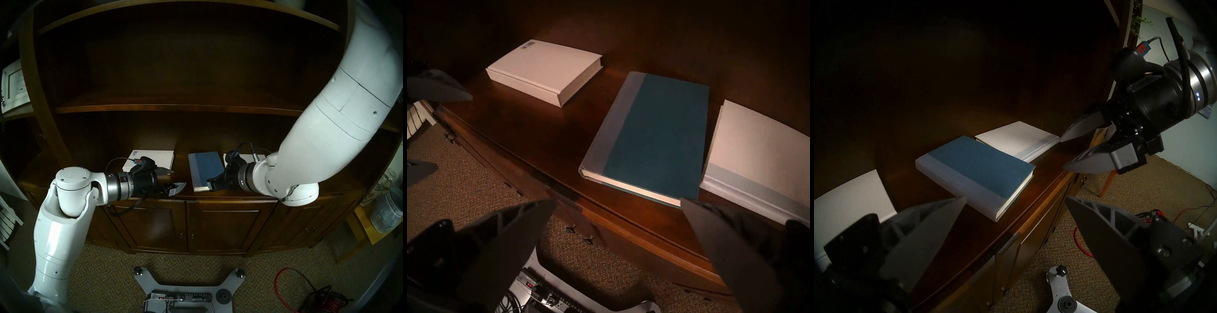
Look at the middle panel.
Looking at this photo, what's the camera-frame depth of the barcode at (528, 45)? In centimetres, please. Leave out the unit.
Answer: 45.6
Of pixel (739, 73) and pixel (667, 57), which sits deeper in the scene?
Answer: pixel (667, 57)
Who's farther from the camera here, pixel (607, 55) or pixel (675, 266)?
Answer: pixel (607, 55)
